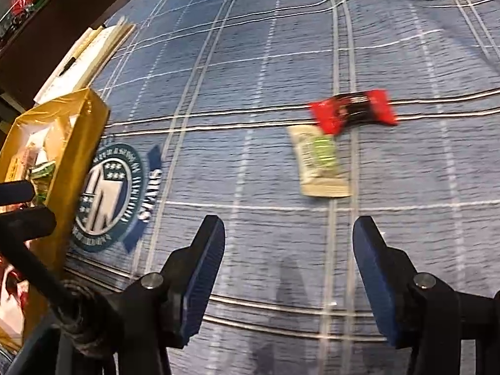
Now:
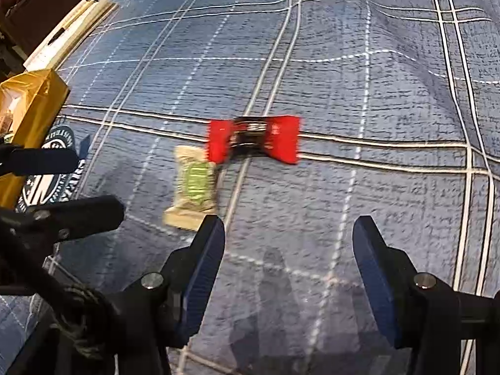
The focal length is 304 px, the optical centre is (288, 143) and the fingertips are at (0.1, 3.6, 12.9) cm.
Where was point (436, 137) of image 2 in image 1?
[492, 86]
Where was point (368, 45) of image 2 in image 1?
[419, 28]
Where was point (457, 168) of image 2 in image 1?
out of view
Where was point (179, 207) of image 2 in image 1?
[315, 176]
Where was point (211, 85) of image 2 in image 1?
[289, 77]
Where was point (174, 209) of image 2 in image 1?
[310, 180]
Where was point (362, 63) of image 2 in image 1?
[419, 42]
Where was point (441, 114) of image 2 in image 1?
[490, 70]
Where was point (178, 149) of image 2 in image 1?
[291, 130]
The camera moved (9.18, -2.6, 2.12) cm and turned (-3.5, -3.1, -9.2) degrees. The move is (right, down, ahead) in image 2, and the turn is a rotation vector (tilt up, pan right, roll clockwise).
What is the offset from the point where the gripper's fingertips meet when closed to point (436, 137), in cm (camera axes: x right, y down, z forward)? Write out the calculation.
Same point in image 1: (492, 86)
Lens distortion: too large to triangulate
Depth by eye ≈ 16.9 cm
Right of the camera ≈ 9.0 cm
Down from the camera ≈ -0.4 cm
From the fingertips = (right, down, depth) − fingertips = (9.0, -0.4, 16.9) − (0.1, 3.6, 12.9) = (8.9, -4.0, 4.0) cm
Between the fingers? no
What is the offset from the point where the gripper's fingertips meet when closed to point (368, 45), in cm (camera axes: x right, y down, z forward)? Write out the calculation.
Same point in image 1: (419, 28)
Lens distortion: too large to triangulate
Depth by eye ≈ 21.2 cm
Right of the camera ≈ 5.9 cm
Down from the camera ≈ -7.3 cm
From the fingertips = (right, down, depth) − fingertips = (5.9, -7.3, 21.2) − (0.1, 3.6, 12.9) = (5.8, -10.9, 8.3) cm
Between the fingers? no
